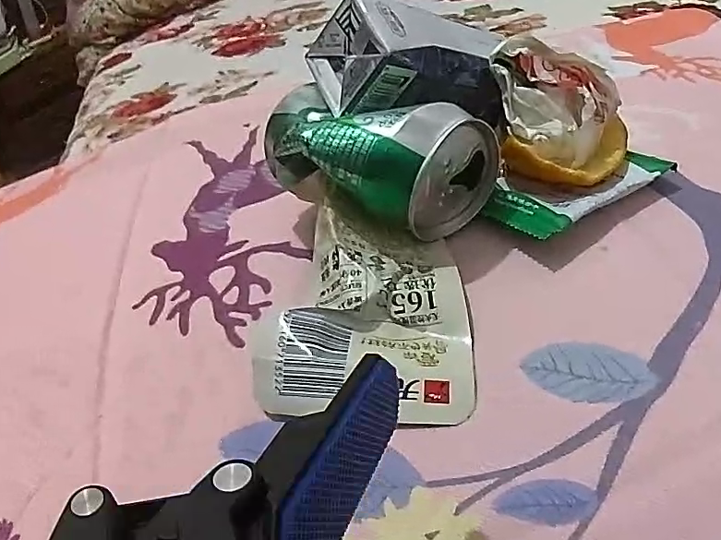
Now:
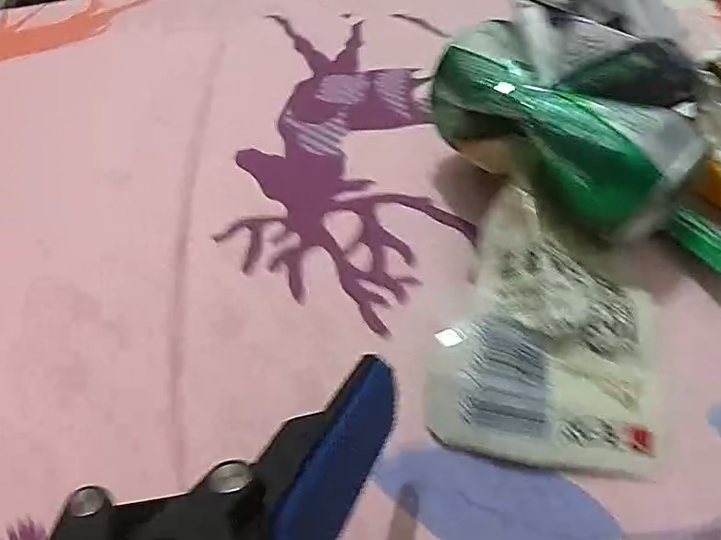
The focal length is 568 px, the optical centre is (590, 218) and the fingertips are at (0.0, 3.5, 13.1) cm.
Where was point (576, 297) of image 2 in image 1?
[371, 279]
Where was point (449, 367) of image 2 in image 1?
[267, 353]
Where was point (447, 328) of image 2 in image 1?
[272, 325]
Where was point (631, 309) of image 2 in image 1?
[434, 282]
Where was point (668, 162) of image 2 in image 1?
[429, 146]
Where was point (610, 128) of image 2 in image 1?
[368, 132]
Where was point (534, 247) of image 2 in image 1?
[336, 248]
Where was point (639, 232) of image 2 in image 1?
[441, 217]
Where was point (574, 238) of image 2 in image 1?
[388, 237]
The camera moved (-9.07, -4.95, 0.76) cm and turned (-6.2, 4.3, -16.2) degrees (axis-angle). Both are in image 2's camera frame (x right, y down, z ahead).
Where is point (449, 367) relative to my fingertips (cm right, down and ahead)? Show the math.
In image 1: (267, 353)
Lens distortion: too large to triangulate
Estimated depth ≈ 15.7 cm
Right of the camera ≈ -4.1 cm
Down from the camera ≈ 4.3 cm
Offset = (right, down, depth) - fingertips = (-4.1, 4.3, 15.7) - (0.0, 3.5, 13.1) = (-4.1, 0.8, 2.6) cm
Would closing now pinch that exact spot? no
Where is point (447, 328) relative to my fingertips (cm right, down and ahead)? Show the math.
In image 1: (272, 325)
Lens distortion: too large to triangulate
Estimated depth ≈ 18.2 cm
Right of the camera ≈ -4.8 cm
Down from the camera ≈ 3.6 cm
Offset = (right, down, depth) - fingertips = (-4.8, 3.6, 18.2) - (0.0, 3.5, 13.1) = (-4.8, 0.1, 5.1) cm
Would closing now pinch that exact spot? no
